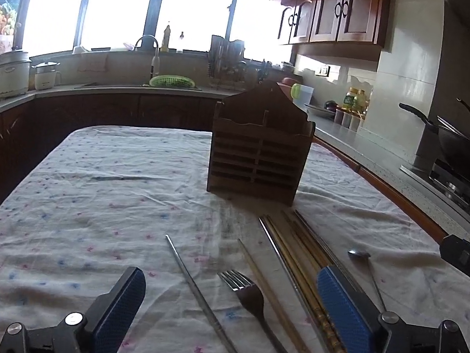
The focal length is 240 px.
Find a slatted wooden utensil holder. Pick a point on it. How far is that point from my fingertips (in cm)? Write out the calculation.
Where the fingertips would meet: at (230, 266), depth ≈ 13.1 cm
Slatted wooden utensil holder: at (262, 138), depth ≈ 36.5 cm
Forward = object depth - fingertip depth = 36.5 - 13.1 = 23.4 cm
Right of the fingertips ≈ 4.8 cm
Down from the fingertips ≈ -13.4 cm
Total distance = sqrt(forward^2 + right^2 + down^2) = sqrt(23.4^2 + 4.8^2 + (-13.4)^2) = 27.4 cm
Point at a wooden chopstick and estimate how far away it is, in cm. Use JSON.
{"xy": [297, 339], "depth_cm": 18.7}
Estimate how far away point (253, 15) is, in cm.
181.9
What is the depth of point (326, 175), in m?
0.584
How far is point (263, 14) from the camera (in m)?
1.829
